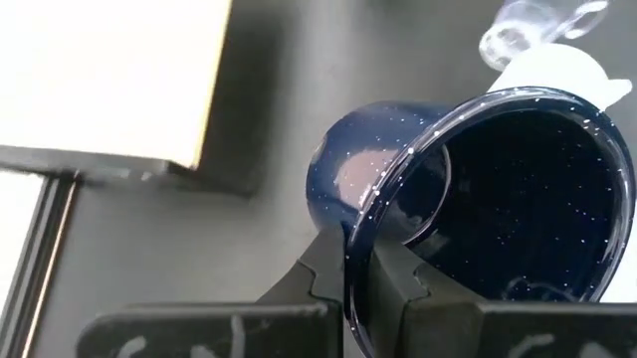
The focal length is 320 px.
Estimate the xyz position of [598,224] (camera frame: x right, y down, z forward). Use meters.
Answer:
(0.099, 0.015, 0.114)

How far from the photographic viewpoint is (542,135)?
0.381 ft

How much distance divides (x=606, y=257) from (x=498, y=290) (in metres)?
0.04

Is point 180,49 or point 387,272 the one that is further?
point 180,49

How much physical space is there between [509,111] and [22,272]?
1.574 feet

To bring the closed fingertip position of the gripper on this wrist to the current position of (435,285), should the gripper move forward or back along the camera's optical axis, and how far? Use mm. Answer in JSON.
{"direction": "back", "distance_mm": 47}

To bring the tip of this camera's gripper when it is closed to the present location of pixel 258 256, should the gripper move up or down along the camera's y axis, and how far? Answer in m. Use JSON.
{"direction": "down", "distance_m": 0.063}

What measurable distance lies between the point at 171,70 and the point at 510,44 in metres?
0.36

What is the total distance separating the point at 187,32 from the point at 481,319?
291 mm

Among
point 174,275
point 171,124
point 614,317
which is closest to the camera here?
point 614,317

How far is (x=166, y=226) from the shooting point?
0.37 m

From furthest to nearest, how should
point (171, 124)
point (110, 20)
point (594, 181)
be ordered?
1. point (110, 20)
2. point (171, 124)
3. point (594, 181)

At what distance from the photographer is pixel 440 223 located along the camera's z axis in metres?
0.17

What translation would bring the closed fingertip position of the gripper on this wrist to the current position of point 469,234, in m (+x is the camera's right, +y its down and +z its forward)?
(0.062, 0.006, 0.046)

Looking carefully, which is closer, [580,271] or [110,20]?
[580,271]

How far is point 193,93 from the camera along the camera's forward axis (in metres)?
0.24

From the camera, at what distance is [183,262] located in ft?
1.18

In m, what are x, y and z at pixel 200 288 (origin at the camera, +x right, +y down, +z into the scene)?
(-0.132, 0.117, 0.350)

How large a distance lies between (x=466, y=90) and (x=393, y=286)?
39.2 centimetres

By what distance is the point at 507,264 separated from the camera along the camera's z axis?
0.14 meters

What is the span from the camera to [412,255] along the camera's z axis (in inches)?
3.06

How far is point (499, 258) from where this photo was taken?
0.14 meters

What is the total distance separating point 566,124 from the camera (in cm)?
10.1

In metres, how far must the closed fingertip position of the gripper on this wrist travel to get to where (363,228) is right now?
0.02

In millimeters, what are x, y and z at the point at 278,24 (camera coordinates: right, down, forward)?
(-58, -213, 432)

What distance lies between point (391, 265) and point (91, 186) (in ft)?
1.42
